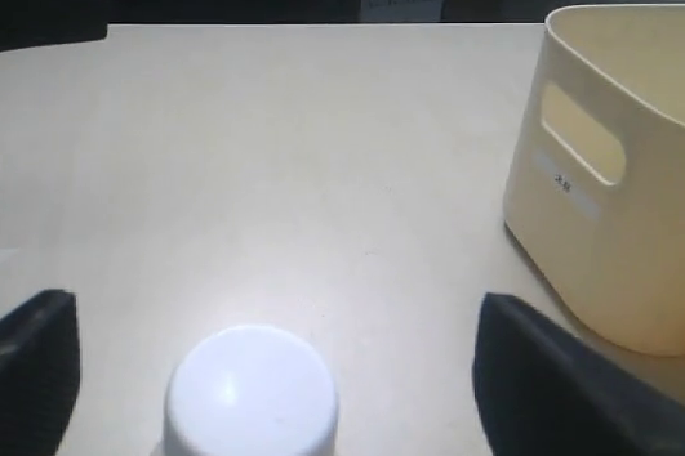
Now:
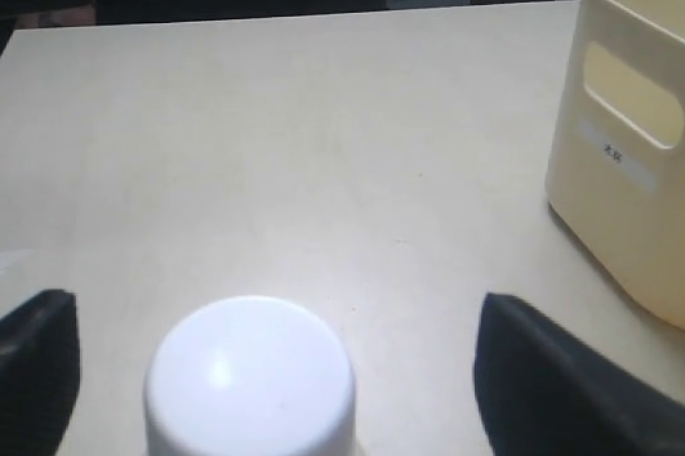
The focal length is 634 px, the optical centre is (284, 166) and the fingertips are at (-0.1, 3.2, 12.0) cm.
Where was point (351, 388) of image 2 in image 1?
[335, 406]
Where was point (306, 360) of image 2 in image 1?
[299, 382]
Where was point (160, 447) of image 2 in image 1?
[179, 454]
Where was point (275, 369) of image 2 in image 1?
[274, 389]
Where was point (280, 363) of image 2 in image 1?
[278, 385]
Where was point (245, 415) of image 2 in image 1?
[250, 428]
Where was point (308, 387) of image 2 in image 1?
[301, 405]
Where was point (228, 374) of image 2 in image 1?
[236, 393]
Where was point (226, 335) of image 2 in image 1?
[233, 360]
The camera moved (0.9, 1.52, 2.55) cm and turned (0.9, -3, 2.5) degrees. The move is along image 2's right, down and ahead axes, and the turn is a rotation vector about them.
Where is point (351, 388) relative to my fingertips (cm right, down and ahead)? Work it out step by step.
Match in image 1: (335, 406)
Lens distortion: small
Corrected for the turn = (335, 406) rotated by (-0.9, 3, -2.5) degrees = (380, 416)
Parallax in x = 380 - 351 = 29 px
Pixels from centre = 380 - 284 = 96 px
Depth = (focal length * move right - pixels from centre * move ahead) / parallax = (634 * 0.9 - 96 * 2.55) / 29 = (570.6 - 244.8) / 29 = 325.8 / 29 = 11.2 cm
Right of the camera = (x - centre x) * depth / focal length = (351 - 284) * 11.2 / 634 = 1.2 cm
Down from the camera = (y - centre y) * depth / focal length = (388 - 166) * 11.2 / 634 = 3.9 cm
Offset = (right, down, depth) - fingertips = (1.2, 3.9, 11.2) - (-0.1, 3.2, 12.0) = (1.3, 0.7, -0.8) cm
Between the fingers? yes
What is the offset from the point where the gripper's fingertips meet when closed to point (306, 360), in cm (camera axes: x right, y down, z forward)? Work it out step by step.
Match in image 1: (299, 382)
Lens distortion: small
Corrected for the turn = (299, 382) rotated by (-0.9, 3, -2.5) degrees = (342, 392)
Parallax in x = 342 - 306 = 36 px
Pixels from centre = 342 - 284 = 58 px
Depth = (focal length * move right - pixels from centre * move ahead) / parallax = (634 * 0.9 - 58 * 2.55) / 36 = (570.6 - 147.9) / 36 = 422.7 / 36 = 11.7 cm
Right of the camera = (x - centre x) * depth / focal length = (306 - 284) * 11.7 / 634 = 0.4 cm
Down from the camera = (y - centre y) * depth / focal length = (360 - 166) * 11.7 / 634 = 3.6 cm
Offset = (right, down, depth) - fingertips = (0.4, 3.6, 11.7) - (-0.1, 3.2, 12.0) = (0.5, 0.4, -0.3) cm
Between the fingers? yes
